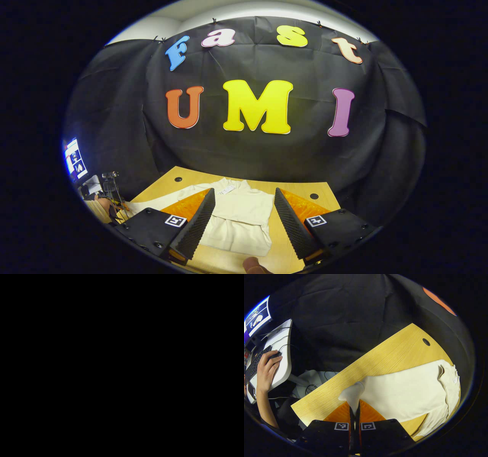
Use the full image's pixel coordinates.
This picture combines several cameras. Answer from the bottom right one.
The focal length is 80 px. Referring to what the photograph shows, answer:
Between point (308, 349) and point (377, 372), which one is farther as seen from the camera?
point (308, 349)

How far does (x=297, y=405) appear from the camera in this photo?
0.131 meters

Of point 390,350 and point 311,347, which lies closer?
point 390,350

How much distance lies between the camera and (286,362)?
0.524ft

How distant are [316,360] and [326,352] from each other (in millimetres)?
199

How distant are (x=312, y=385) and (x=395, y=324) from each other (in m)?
1.158

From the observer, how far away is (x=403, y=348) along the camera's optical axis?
0.266m

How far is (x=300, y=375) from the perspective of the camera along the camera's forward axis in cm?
79.3

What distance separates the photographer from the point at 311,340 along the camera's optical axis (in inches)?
22.62

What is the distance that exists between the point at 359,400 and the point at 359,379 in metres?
0.069

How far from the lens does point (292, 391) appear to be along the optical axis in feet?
2.305

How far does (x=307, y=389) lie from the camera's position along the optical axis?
776 millimetres

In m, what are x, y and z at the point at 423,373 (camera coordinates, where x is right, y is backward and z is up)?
(0.199, -0.224, -0.030)

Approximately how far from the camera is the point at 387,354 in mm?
241

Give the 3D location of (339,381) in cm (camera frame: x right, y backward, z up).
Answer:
(-6.2, -18.3, -4.5)

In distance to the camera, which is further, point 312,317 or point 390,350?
point 312,317

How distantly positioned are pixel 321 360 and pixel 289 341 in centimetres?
65.2
